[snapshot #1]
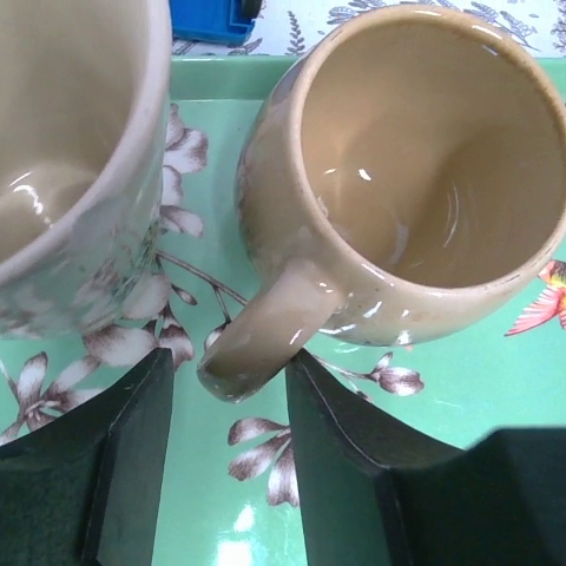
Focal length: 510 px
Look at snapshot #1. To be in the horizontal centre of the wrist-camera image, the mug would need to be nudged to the left.
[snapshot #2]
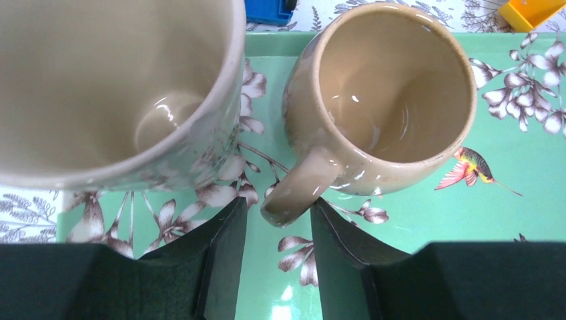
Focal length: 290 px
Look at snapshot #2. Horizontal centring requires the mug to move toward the left.
